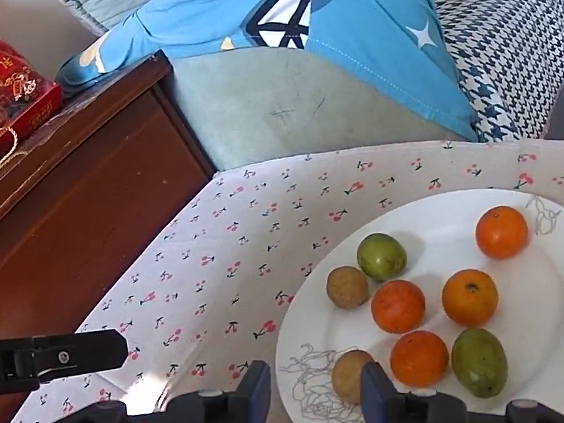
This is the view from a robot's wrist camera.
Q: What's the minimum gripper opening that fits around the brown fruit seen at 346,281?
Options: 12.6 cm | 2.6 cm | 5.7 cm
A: 2.6 cm
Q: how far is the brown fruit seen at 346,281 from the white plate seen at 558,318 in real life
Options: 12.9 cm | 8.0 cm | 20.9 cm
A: 12.9 cm
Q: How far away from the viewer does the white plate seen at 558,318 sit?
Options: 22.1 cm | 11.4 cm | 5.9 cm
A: 22.1 cm
